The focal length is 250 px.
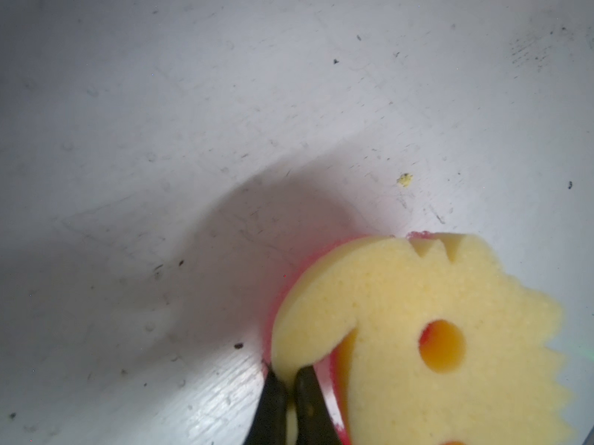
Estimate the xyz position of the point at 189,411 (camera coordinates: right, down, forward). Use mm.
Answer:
(-51, 83, 118)

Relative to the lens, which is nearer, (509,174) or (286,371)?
(286,371)

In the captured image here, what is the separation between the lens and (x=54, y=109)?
0.099m

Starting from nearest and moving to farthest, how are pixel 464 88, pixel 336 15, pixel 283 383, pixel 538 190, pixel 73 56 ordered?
pixel 283 383 < pixel 73 56 < pixel 336 15 < pixel 464 88 < pixel 538 190

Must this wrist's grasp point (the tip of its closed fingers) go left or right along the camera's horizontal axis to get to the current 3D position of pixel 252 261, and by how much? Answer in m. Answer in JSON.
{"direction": "left", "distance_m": 0.018}

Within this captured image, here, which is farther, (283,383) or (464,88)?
(464,88)

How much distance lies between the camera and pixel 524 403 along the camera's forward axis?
0.091 m

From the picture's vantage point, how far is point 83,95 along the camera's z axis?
0.335 feet

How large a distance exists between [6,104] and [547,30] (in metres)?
0.348

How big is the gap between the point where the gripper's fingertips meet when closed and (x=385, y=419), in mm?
36

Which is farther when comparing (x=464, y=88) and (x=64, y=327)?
(x=464, y=88)

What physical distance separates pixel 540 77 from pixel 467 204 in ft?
0.404

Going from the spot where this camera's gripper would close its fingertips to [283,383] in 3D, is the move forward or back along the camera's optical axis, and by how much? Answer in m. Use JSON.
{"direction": "back", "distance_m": 0.017}

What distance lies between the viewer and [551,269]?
0.205 m

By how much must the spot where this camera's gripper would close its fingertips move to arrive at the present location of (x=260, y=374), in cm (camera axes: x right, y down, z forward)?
(-1.4, 2.4, 3.4)

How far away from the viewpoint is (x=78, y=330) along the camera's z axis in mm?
103

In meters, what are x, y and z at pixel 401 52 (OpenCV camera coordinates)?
(0.065, -0.100, 0.157)

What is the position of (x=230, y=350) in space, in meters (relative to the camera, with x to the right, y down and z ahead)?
(-0.033, 0.059, 0.124)

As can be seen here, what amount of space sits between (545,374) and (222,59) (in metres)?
0.179

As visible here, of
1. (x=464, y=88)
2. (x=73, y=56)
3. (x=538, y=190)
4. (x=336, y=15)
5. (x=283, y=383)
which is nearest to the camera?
(x=283, y=383)

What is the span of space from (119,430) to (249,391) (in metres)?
0.057

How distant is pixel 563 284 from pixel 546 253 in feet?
0.103

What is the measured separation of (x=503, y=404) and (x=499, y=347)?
0.058ft

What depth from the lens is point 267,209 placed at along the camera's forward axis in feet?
0.422

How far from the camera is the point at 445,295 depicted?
0.087 metres

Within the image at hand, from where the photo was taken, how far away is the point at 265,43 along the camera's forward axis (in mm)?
128

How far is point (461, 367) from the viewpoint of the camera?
0.282ft
